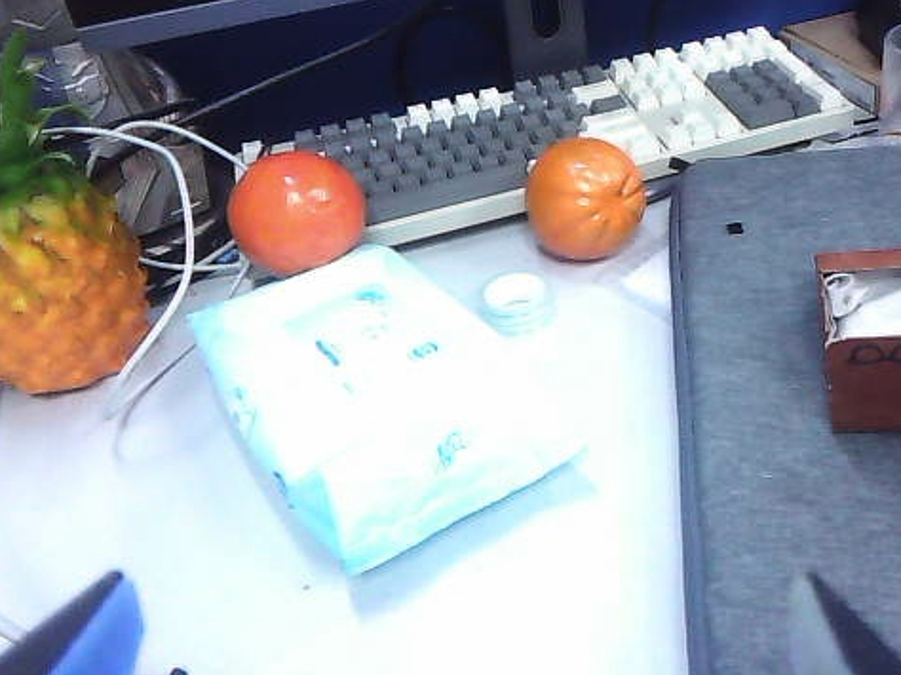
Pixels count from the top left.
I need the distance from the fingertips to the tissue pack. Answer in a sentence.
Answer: The fingertips are 12.2 inches from the tissue pack.
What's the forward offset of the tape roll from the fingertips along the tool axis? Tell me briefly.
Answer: Around 13.9 inches forward.
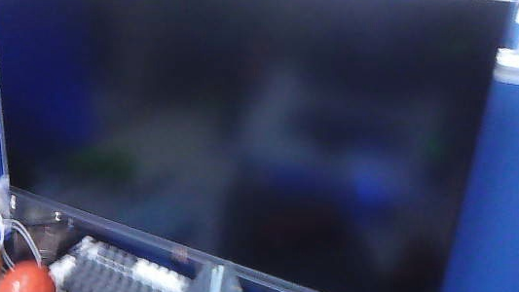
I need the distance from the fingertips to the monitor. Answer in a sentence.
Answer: The fingertips are 15.3 inches from the monitor.
